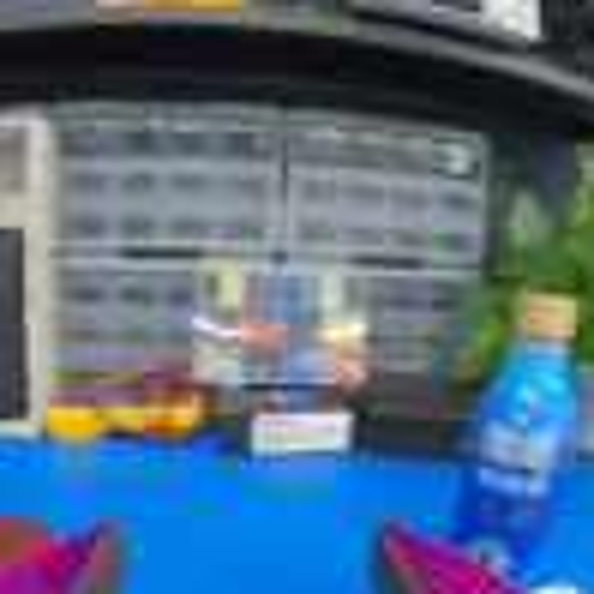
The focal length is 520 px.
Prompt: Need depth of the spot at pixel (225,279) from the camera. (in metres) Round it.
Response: Its depth is about 0.59 metres.

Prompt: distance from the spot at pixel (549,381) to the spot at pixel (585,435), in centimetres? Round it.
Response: Roughly 46 centimetres in a straight line.

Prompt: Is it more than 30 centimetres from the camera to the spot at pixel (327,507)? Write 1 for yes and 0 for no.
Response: 1

